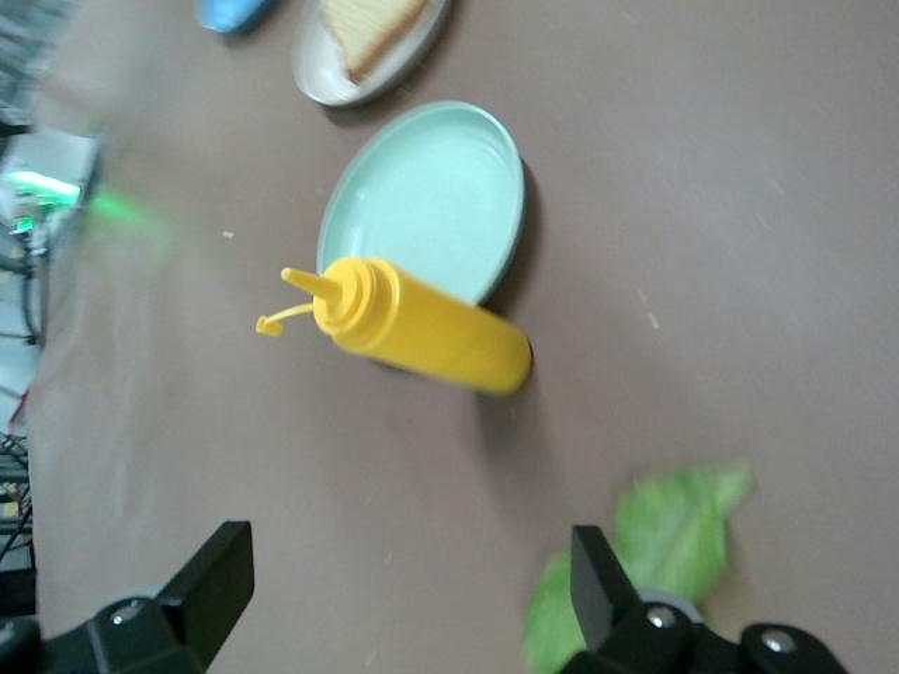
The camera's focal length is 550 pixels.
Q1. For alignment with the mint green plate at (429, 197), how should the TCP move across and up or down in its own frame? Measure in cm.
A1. left 0.6 centimetres; up 14.2 centimetres

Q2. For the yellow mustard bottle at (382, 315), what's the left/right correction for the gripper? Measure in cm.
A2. left 2.0 centimetres

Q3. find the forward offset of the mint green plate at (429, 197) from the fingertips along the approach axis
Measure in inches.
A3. around 11.6 inches

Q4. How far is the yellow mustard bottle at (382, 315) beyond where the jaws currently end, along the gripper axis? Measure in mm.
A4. around 93 millimetres

